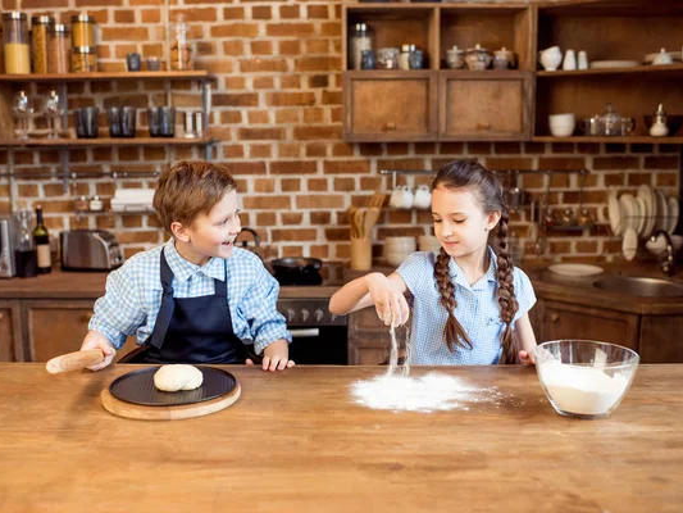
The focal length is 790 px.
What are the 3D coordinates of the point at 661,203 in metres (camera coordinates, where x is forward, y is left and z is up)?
(3.62, -1.46, 0.24)

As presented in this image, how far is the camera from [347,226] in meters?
3.72

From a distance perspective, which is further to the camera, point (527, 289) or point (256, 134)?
point (256, 134)

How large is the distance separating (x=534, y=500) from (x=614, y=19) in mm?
2923

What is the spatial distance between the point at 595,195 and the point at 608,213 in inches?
4.0

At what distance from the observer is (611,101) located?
3.60 m

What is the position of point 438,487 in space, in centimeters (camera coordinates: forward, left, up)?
(119, -15, -35)

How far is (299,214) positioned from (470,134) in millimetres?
877

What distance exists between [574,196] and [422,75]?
3.19 feet

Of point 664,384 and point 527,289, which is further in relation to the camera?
point 527,289

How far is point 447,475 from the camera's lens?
1234mm

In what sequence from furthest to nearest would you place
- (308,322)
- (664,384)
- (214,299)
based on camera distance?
(308,322)
(214,299)
(664,384)

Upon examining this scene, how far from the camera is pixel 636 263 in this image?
3.69 m

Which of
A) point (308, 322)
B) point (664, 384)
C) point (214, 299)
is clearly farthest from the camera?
point (308, 322)

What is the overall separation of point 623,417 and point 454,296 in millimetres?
763

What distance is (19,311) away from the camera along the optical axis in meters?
3.22

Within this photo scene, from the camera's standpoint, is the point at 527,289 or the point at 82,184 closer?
the point at 527,289

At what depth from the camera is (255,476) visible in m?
1.23

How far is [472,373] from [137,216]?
92.6 inches

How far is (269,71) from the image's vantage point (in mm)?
3601

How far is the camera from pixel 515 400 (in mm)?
1578

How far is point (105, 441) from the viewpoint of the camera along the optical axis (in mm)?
1363

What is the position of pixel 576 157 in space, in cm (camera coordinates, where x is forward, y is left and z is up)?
(370, -109, 46)
